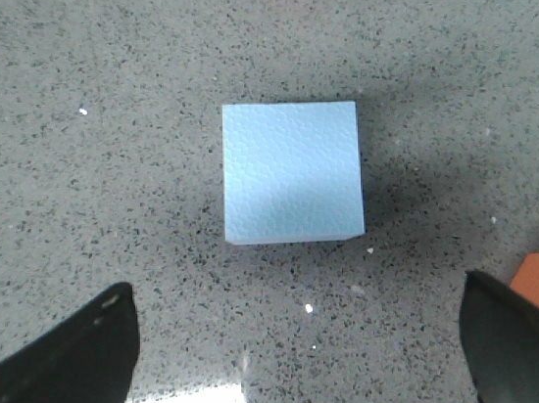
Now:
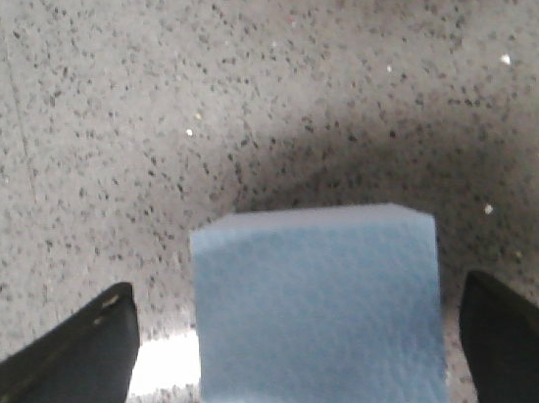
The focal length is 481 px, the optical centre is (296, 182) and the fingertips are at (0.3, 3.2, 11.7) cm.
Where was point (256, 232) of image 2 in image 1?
[257, 107]
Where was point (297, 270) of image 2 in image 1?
[280, 127]
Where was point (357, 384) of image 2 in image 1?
[312, 187]
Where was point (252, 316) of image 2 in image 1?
[254, 150]
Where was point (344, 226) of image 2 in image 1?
[305, 105]
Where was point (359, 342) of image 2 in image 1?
[313, 165]
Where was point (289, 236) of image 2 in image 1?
[275, 109]
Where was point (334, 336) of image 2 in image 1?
[299, 161]
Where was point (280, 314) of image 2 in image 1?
[270, 149]
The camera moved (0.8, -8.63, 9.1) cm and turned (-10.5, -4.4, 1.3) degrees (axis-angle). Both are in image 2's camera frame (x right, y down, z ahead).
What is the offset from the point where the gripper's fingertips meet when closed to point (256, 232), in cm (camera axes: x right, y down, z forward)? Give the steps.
Same point in image 1: (257, 107)
Lens distortion: small
Without the rotation = (257, 107) rotated by (10.5, 4.4, -1.3) degrees = (290, 14)
Shift in y = 14 - 232 = -218 px
Pixels from centre = 14 - 182 = -168 px
Depth = (focal length · move down - pixels from centre · move ahead) / shift = (481 · (-8.63) - (-168) · 9.1) / (-218) = (-4151.03 - (-1528.8)) / (-218) = -2622.23 / (-218) = 12.0 cm
Right of the camera = (x - centre x) · depth / focal length = (256 - 296) · 12.0 / 481 = -1.0 cm
Down from the camera = (y - centre y) · depth / focal length = (232 - 182) · 12.0 / 481 = 1.2 cm
From the fingertips = (right, down, depth) - fingertips = (-1.0, 1.2, 12.0) - (0.3, 3.2, 11.7) = (-1.3, -2.0, 0.3) cm
Would closing now pinch that exact spot? maybe
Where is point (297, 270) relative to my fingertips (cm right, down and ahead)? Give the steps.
Same point in image 1: (280, 127)
Lens distortion: small
Without the rotation = (280, 127) rotated by (10.5, 4.4, -1.3) degrees = (315, 35)
Shift in y = 35 - 270 = -235 px
Pixels from centre = 35 - 182 = -147 px
Depth = (focal length · move down - pixels from centre · move ahead) / shift = (481 · (-8.63) - (-147) · 9.1) / (-235) = (-4151.03 - (-1337.7)) / (-235) = -2813.33 / (-235) = 12.0 cm
Right of the camera = (x - centre x) · depth / focal length = (297 - 296) · 12.0 / 481 = 0.0 cm
Down from the camera = (y - centre y) · depth / focal length = (270 - 182) · 12.0 / 481 = 2.2 cm
From the fingertips = (right, down, depth) - fingertips = (0.0, 2.2, 12.0) - (0.3, 3.2, 11.7) = (-0.3, -1.0, 0.3) cm
Would closing now pinch that exact spot? maybe
